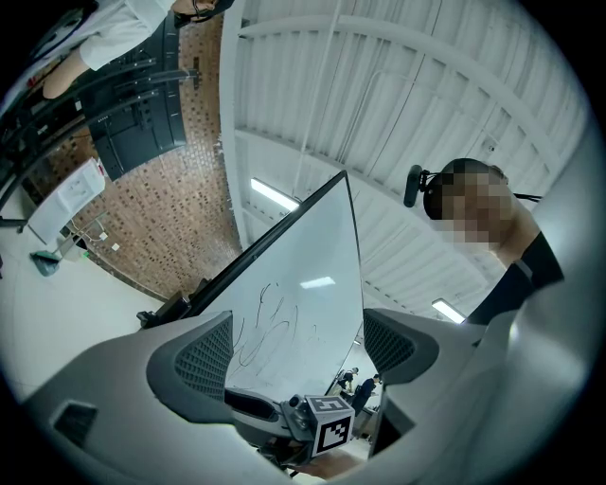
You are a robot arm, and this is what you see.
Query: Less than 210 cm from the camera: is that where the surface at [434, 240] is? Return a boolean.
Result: true
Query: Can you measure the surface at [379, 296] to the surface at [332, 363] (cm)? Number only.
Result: 236.8
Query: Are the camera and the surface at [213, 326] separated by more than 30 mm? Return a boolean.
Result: true
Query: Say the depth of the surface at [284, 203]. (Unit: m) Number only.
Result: 1.923
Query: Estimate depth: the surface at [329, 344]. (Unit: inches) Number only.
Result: 21.6
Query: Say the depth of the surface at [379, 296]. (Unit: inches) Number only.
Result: 100.1
